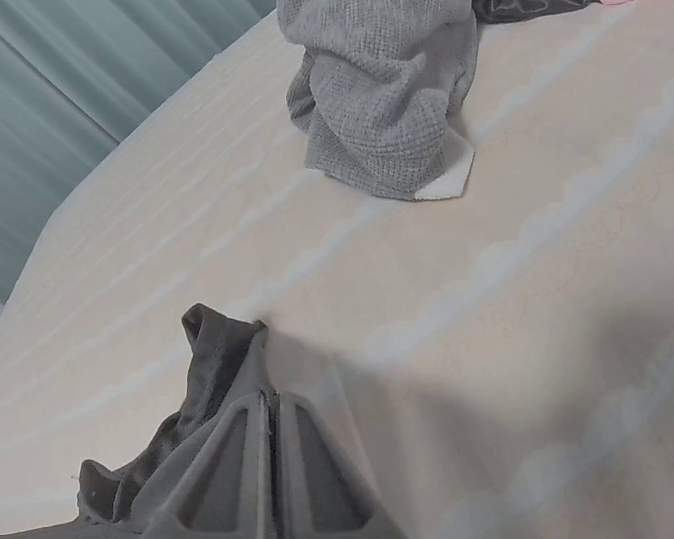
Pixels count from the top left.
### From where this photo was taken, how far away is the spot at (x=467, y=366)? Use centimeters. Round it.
14 centimeters

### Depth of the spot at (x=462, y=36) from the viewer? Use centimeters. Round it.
22 centimeters

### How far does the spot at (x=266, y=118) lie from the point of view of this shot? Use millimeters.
357 millimeters

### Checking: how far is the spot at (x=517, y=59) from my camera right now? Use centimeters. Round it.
20 centimeters

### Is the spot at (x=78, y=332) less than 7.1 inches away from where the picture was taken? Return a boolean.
false

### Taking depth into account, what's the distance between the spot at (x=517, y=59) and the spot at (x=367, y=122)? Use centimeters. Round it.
14 centimeters

